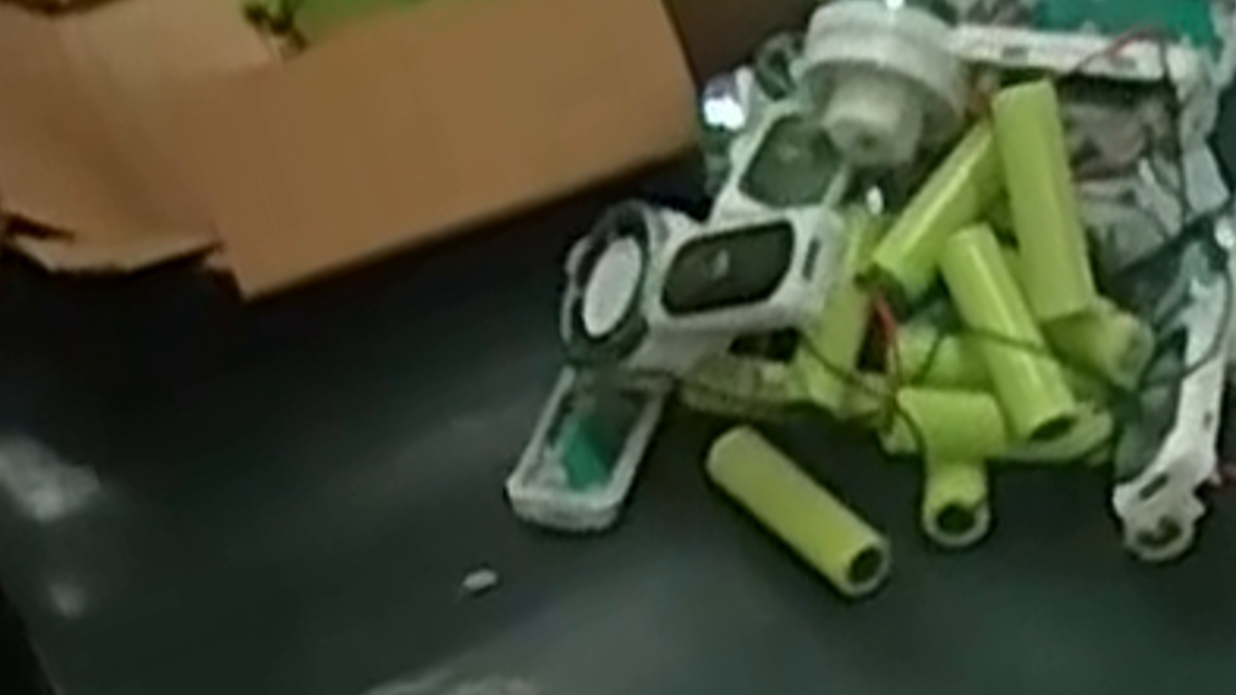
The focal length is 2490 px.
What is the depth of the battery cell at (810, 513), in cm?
54.5
